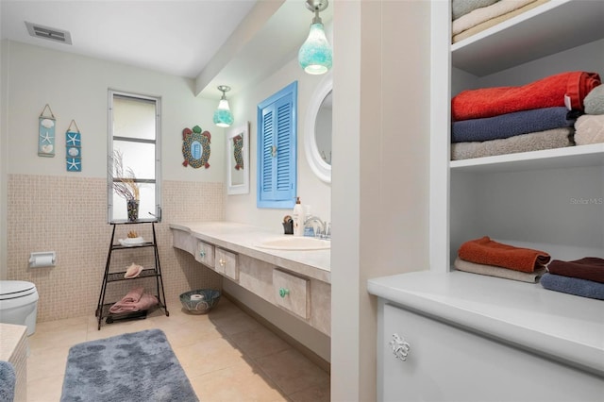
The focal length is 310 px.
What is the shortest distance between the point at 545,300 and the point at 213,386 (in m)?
1.80

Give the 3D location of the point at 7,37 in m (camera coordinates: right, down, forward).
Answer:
(-2.55, -1.41, 2.66)

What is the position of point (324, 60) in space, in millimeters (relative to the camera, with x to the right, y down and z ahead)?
(121, -762, 1673)

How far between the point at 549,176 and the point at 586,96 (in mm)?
297

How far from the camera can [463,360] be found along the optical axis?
0.67 m

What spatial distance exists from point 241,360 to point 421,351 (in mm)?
1762

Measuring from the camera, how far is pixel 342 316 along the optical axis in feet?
2.93

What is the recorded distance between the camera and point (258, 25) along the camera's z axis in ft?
6.98

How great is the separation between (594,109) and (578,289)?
0.42m

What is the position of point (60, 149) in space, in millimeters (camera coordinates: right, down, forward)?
(-2283, -487, 2912)

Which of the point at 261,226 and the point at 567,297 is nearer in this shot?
the point at 567,297

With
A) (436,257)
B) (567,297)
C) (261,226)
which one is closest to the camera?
(567,297)

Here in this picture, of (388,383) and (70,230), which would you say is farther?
(70,230)

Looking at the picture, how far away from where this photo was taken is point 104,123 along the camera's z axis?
310 cm

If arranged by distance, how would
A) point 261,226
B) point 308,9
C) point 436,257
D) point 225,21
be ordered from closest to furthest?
1. point 436,257
2. point 308,9
3. point 225,21
4. point 261,226

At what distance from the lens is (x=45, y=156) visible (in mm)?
2850

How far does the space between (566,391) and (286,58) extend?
2520 mm

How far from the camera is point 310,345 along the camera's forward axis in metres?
2.18

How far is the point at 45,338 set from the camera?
99.2 inches

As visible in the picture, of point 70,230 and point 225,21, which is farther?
point 70,230

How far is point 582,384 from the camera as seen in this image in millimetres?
517

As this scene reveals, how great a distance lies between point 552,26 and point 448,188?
50 centimetres

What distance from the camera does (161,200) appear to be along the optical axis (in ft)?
11.0
